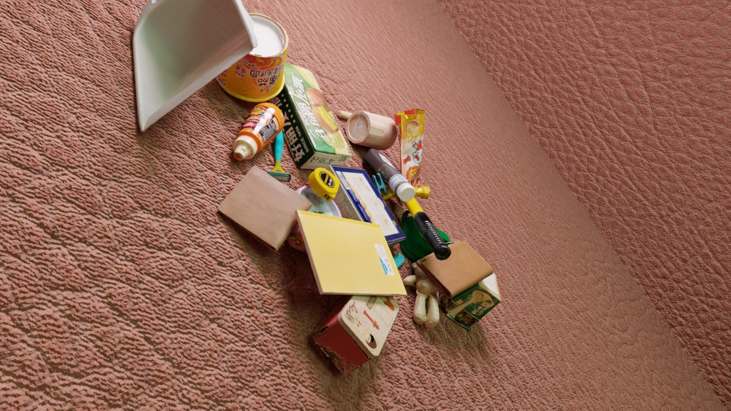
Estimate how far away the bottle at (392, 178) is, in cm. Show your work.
Opposite edges: (367, 151), (412, 199)
Real size ≈ 14.6 cm
Apparent size = sqrt((412 - 367)^2 + (199 - 151)^2) = 66 px
Focal length ≈ 520 px
Distance = focal length * real size / apparent size = 520 * 14.6 / 66 = 115.0 cm
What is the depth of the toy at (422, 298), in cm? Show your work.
Opposite edges: (414, 262), (432, 327)
Real size ≈ 13.7 cm
Apparent size = sqrt((432 - 414)^2 + (327 - 262)^2) = 67 px
Distance = focal length * real size / apparent size = 520 * 13.7 / 67 = 106.3 cm
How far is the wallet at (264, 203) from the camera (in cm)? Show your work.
Opposite edges: (234, 187), (293, 227)
Real size ≈ 11.3 cm
Apparent size = sqrt((293 - 234)^2 + (227 - 187)^2) = 71 px
Distance = focal length * real size / apparent size = 520 * 11.3 / 71 = 82.8 cm
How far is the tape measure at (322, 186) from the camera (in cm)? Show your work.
Opposite edges: (310, 173), (335, 196)
Real size ≈ 6.0 cm
Apparent size = sqrt((335 - 310)^2 + (196 - 173)^2) = 34 px
Distance = focal length * real size / apparent size = 520 * 6.0 / 34 = 91.8 cm
